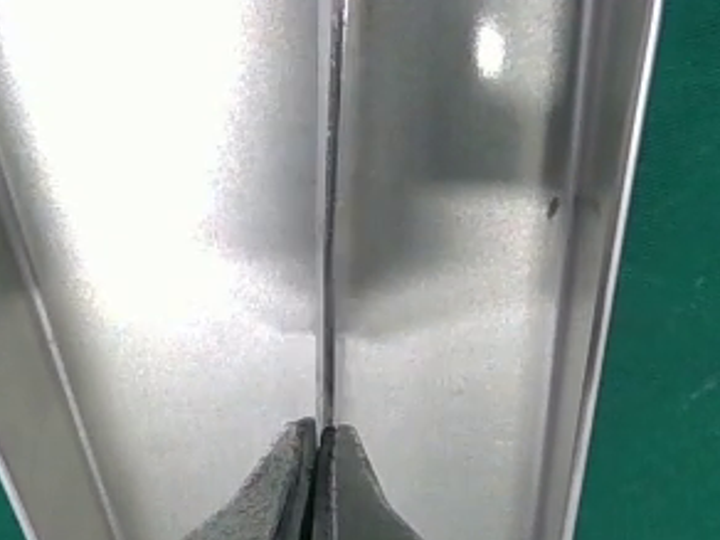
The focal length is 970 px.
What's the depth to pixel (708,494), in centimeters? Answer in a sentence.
Along the camera's viewing axis, pixel (708,494) is 18.6 cm out.
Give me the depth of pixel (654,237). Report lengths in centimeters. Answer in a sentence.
Looking through the camera, pixel (654,237) is about 15.1 cm away.
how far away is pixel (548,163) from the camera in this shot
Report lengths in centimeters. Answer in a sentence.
In camera coordinates, pixel (548,163) has a depth of 14.4 cm.
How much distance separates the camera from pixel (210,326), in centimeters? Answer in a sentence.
In this image, the depth of pixel (210,326) is roughly 16.4 cm.
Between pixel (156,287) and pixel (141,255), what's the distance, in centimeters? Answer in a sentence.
The distance separating pixel (156,287) and pixel (141,255) is roughly 0.7 cm.
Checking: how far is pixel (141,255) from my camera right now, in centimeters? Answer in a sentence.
Pixel (141,255) appears at a camera distance of 15.5 cm.
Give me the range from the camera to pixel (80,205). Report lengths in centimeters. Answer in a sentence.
Along the camera's viewing axis, pixel (80,205) is 15.0 cm out.
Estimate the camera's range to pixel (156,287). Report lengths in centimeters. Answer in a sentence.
Relative to the camera, pixel (156,287) sits at a depth of 15.9 cm.
